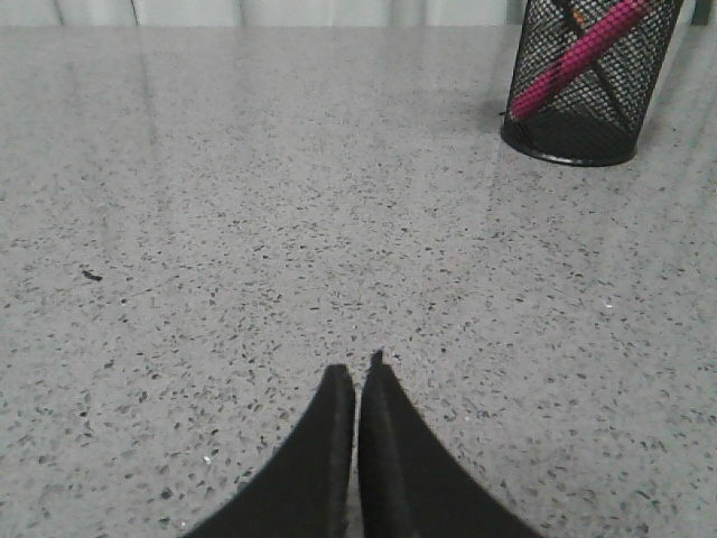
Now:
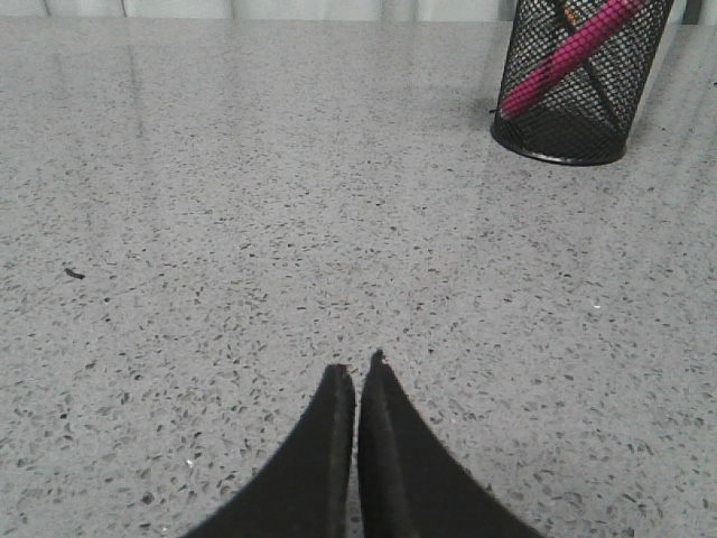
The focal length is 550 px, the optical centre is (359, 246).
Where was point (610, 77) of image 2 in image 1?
[619, 79]
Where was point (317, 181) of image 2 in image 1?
[329, 183]
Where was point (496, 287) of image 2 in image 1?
[508, 287]
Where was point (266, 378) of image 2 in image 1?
[281, 377]
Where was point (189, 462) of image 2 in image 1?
[207, 458]
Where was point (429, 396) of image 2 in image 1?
[442, 394]
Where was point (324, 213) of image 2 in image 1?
[336, 215]
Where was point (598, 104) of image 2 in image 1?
[608, 106]
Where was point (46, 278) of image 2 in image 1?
[64, 280]
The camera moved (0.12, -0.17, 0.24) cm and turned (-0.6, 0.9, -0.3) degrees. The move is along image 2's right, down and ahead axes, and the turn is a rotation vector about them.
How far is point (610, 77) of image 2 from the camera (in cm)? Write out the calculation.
Match in image 1: (619, 79)
Lens distortion: small
With the camera's turn undone = (619, 79) rotated by (0.6, -0.9, 0.3) degrees = (610, 75)
Shift in y = 75 - 77 = -2 px, too small to triangulate
Depth ≈ 28.6 cm
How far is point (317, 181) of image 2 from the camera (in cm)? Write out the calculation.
Match in image 1: (329, 183)
Lens distortion: small
With the camera's turn undone = (329, 183) rotated by (0.6, -0.9, 0.3) degrees = (321, 177)
Shift in x = 321 - 317 = 4 px, too small to triangulate
Depth ≈ 29.2 cm
